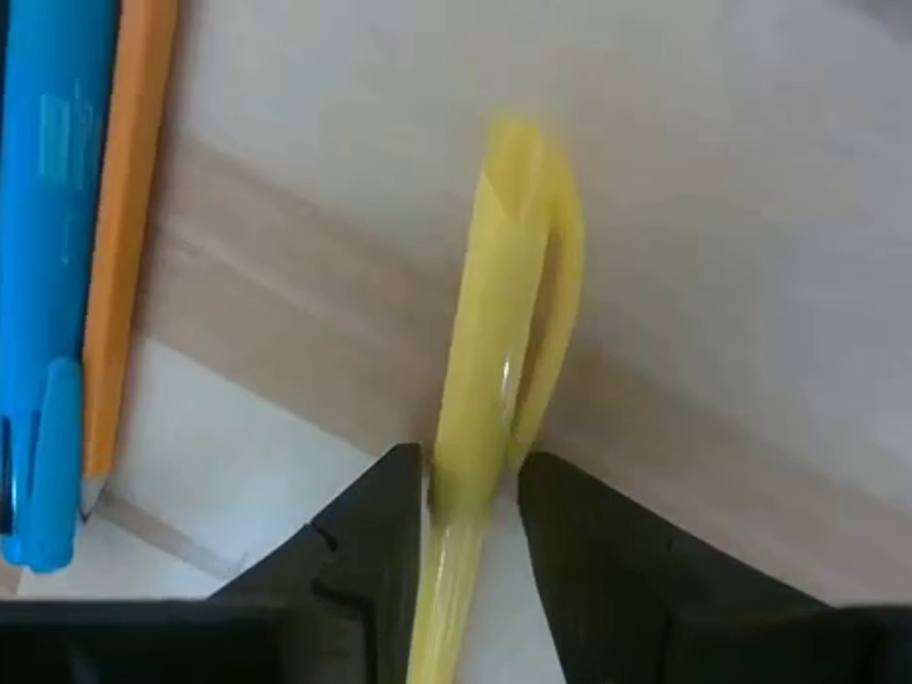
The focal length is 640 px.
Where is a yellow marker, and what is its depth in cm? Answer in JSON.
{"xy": [499, 385], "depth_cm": 9.5}
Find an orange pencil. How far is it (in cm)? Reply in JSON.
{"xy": [127, 121], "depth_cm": 9.3}
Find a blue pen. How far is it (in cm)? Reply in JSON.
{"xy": [62, 38], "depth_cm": 8.6}
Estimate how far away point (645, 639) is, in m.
0.07
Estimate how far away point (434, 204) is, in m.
0.10
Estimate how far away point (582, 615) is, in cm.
8.1
